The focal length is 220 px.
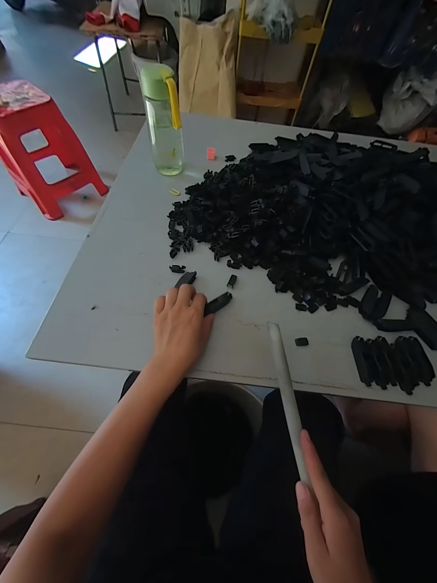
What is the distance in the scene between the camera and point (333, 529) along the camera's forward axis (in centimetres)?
22.3

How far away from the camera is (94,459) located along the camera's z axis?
24.1 cm

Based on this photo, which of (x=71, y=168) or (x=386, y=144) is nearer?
(x=386, y=144)

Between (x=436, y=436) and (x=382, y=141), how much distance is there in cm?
75.7

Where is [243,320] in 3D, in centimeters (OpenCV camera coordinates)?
(4.4, 5.0, 38.7)

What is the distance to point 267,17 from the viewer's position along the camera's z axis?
101.0 centimetres

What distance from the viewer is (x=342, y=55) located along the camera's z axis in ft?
4.077

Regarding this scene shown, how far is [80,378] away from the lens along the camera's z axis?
0.906 metres

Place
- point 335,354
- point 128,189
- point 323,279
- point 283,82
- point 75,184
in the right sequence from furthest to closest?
point 283,82 > point 75,184 > point 128,189 > point 323,279 > point 335,354

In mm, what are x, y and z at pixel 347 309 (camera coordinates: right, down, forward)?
(242, 34, 415)

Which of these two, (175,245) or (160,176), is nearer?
(175,245)

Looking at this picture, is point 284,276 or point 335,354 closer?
point 335,354

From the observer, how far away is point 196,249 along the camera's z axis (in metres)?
0.454

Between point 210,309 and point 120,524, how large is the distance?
35.7cm

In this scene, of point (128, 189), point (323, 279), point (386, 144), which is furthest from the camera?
point (386, 144)

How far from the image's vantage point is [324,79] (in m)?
1.393

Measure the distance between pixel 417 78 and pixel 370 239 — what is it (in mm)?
1585

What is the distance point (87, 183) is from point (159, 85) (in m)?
1.027

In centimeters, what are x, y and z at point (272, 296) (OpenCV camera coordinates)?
(10.2, 1.0, 41.5)

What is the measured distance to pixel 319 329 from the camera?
0.393 metres

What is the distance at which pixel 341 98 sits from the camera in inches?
53.70

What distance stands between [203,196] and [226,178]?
0.299 feet

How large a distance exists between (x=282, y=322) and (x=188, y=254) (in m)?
0.224
